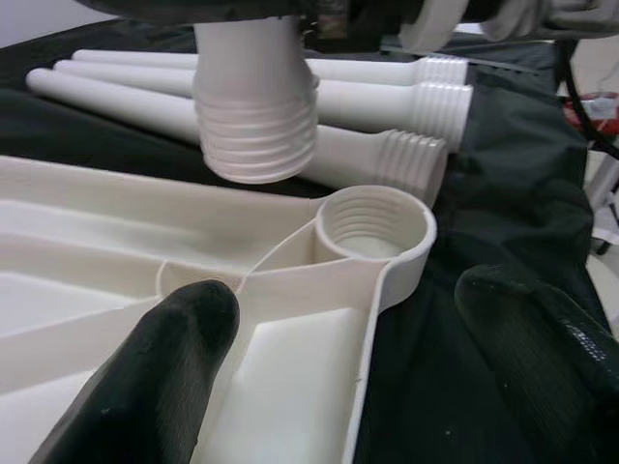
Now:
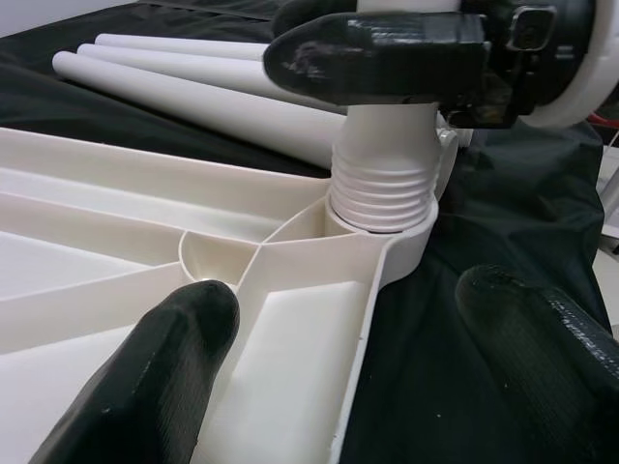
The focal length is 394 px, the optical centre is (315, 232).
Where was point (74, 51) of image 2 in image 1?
[51, 68]
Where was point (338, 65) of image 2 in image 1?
moved
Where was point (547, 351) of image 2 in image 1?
on the gripper
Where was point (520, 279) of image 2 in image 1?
on the gripper
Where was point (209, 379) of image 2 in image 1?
on the gripper
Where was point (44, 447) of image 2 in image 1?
on the gripper
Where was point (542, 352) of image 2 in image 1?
on the gripper
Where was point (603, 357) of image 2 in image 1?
on the gripper
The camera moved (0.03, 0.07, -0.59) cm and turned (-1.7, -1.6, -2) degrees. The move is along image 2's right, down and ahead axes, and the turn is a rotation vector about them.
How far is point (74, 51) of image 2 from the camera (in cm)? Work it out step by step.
Match in image 1: (51, 68)
Lens distortion: small
Without the rotation = (51, 68) rotated by (1.7, 1.6, 2) degrees = (69, 48)
Disparity in x = 69 - 74 = -5 px, too small to triangulate
Estimated depth ≈ 42.7 cm
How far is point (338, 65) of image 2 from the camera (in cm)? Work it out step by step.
Match in image 1: it moved, so can't triangulate
Estimated depth ≈ 11.3 cm
